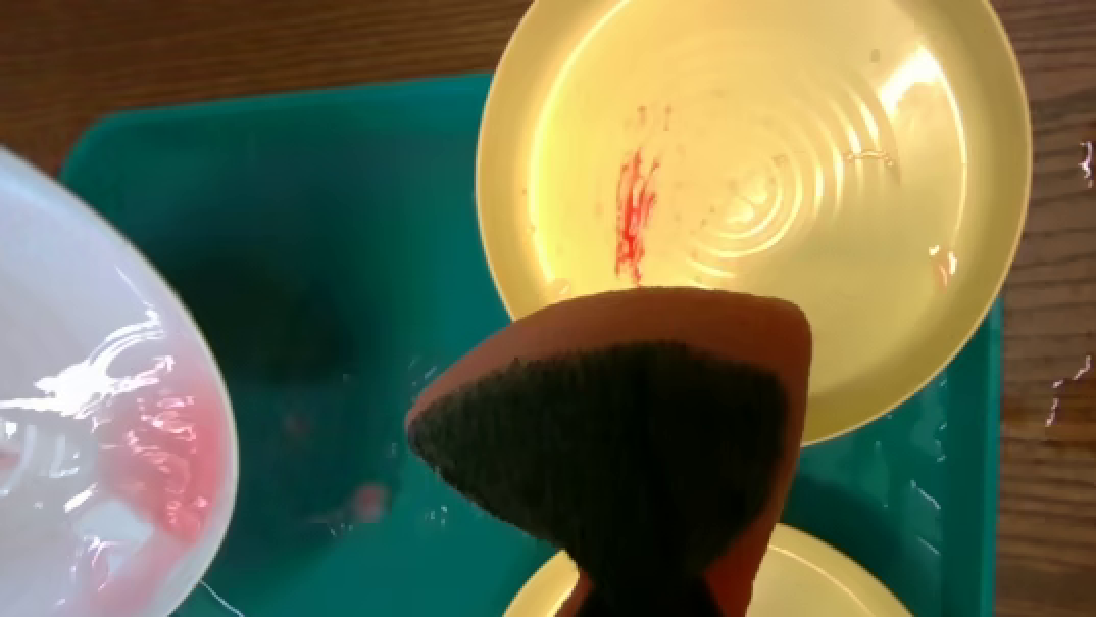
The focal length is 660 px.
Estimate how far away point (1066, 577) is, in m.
0.237
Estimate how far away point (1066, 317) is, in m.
0.231
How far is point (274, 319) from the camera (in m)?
0.306
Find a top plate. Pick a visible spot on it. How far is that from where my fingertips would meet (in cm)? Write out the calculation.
Where the fingertips would meet: at (645, 608), depth ~ 9.5 cm
Top plate: at (760, 146), depth ~ 23.9 cm
Forward = object depth - fingertip depth = 23.9 - 9.5 = 14.4 cm
Right of the fingertips ~ 4.1 cm
Down from the fingertips ~ -11.4 cm
Total distance = sqrt(forward**2 + right**2 + down**2) = sqrt(14.4**2 + 4.1**2 + (-11.4)**2) = 18.8 cm
